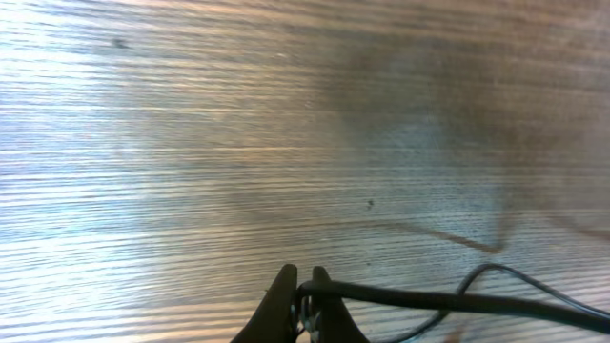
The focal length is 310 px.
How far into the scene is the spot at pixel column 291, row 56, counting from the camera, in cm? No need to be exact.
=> It's about 11 centimeters away.
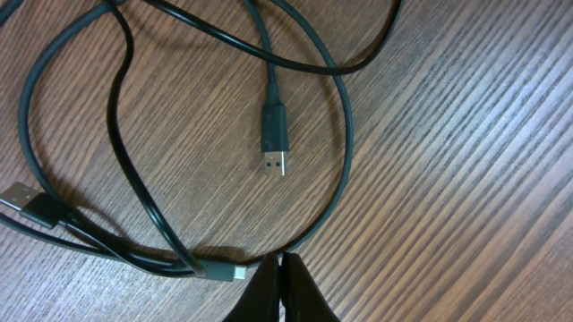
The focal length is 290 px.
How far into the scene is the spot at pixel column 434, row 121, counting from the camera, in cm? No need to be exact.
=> It's about 17 centimeters away.
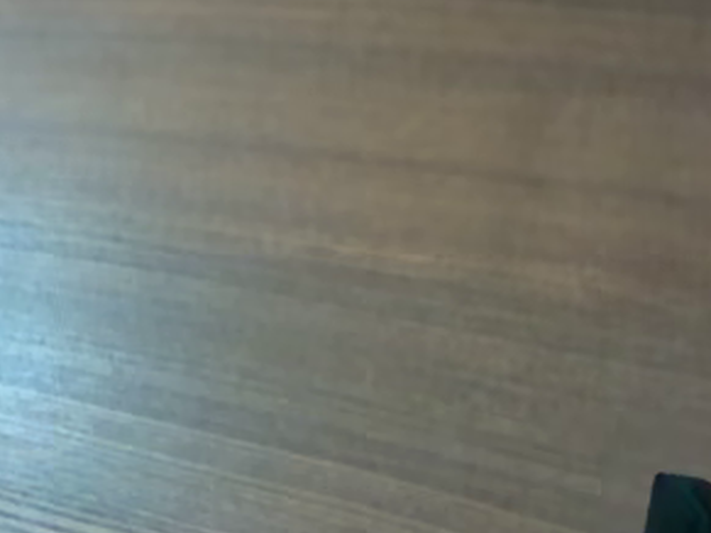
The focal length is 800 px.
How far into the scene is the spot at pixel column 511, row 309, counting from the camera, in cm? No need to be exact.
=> It's about 34 centimeters away.
